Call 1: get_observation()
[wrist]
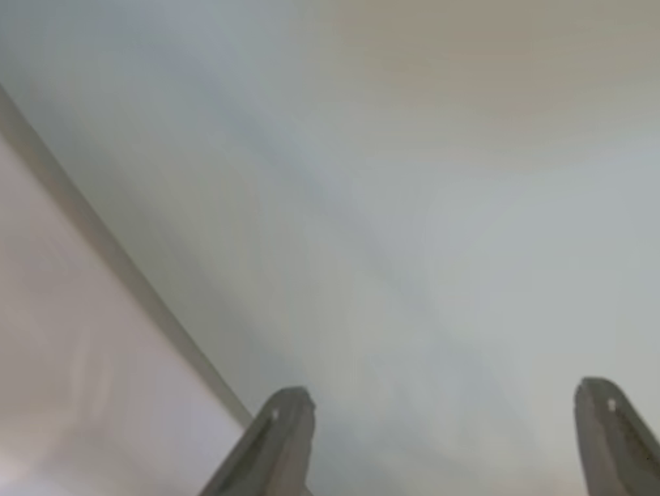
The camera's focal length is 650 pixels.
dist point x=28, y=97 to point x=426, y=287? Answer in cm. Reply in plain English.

Just about 14.0 centimetres.

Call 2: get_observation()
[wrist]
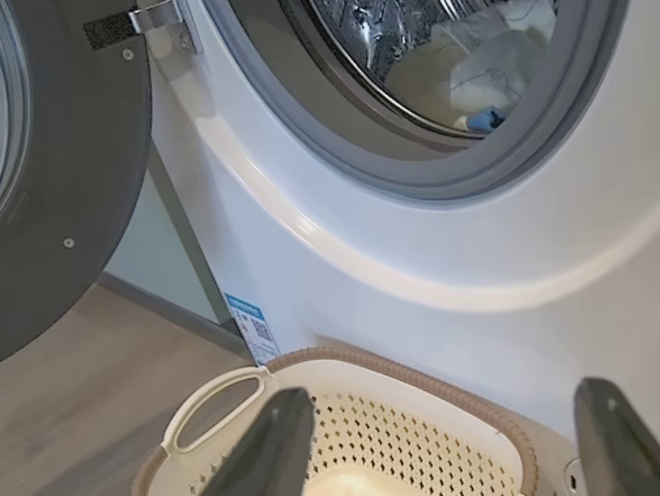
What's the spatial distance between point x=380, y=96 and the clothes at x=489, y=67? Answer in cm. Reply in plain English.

Estimated: 10.0 centimetres.

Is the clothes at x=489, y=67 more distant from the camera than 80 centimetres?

No

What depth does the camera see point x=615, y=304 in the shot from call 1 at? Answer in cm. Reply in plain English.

24.1 centimetres, roughly.

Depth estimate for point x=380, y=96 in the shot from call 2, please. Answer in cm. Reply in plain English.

54.5 centimetres.

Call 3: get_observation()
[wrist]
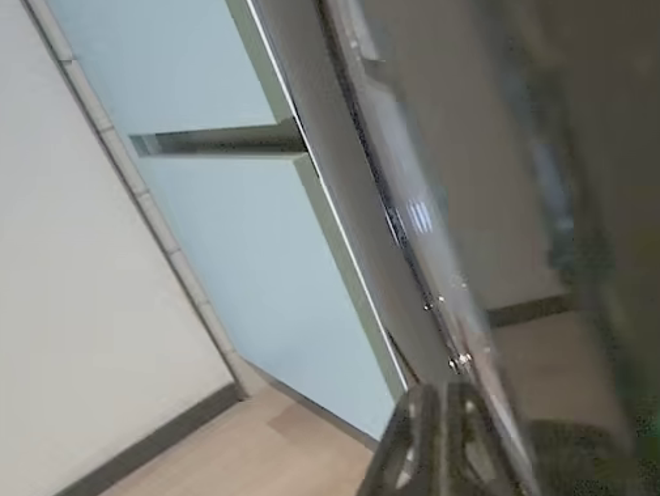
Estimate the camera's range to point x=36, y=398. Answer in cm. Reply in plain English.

It's 115.9 centimetres away.

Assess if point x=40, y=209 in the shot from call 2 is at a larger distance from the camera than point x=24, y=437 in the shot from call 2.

No

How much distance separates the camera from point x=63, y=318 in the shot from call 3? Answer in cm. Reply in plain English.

About 116.7 centimetres.

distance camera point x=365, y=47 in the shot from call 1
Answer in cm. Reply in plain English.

18.0 centimetres from the camera.

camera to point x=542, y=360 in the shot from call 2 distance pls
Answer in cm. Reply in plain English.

Depth: 41.7 centimetres.

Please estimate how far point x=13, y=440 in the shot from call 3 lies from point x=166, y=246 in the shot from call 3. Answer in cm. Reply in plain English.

41.4 centimetres or so.

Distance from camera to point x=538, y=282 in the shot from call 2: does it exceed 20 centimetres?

Yes

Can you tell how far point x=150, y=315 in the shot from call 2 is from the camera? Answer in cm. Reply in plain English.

The depth is 106.9 centimetres.

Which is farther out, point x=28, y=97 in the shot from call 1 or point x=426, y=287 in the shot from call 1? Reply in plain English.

My answer is point x=426, y=287 in the shot from call 1.

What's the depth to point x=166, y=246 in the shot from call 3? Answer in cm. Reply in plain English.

About 121.9 centimetres.

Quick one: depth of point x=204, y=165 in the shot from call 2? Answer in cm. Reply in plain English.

It's 60.6 centimetres away.

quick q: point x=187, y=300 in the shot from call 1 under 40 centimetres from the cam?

Yes

